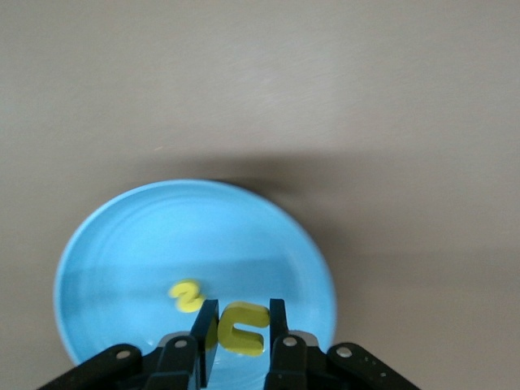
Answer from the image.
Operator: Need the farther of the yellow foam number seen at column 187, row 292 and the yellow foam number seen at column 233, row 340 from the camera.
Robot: The yellow foam number seen at column 187, row 292
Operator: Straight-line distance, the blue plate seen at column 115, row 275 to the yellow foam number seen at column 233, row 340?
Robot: Approx. 13 cm
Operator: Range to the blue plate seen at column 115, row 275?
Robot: Approx. 23 cm
